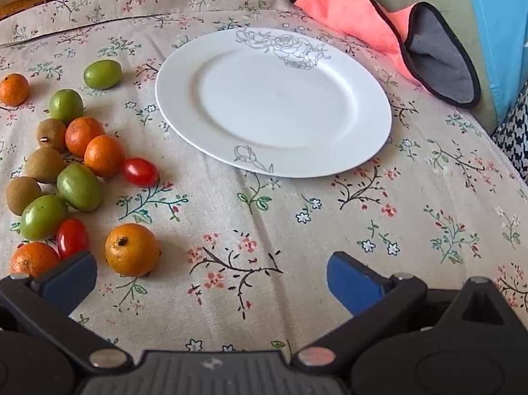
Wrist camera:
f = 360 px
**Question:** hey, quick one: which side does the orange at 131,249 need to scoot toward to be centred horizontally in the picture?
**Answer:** Right

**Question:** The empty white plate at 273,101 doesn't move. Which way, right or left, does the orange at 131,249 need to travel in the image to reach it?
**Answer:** Right

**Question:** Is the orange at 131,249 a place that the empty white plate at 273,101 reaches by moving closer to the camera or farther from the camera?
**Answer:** Closer

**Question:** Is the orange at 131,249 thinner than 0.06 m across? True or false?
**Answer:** True

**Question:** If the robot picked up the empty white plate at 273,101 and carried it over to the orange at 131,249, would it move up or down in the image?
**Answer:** Down

